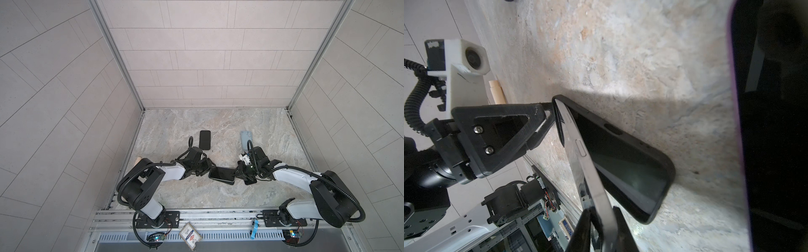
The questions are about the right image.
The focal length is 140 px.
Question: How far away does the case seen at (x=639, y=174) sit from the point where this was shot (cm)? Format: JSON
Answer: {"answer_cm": 10.6}

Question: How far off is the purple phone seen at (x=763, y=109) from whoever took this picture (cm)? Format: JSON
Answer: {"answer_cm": 4.9}

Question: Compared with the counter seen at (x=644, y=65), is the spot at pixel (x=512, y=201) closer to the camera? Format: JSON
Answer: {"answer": false}

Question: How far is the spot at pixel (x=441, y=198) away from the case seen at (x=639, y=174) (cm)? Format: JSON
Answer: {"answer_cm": 28.3}

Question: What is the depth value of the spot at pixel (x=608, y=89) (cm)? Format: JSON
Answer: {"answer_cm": 11.2}

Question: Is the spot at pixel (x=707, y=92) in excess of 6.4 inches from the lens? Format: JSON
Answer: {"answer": false}

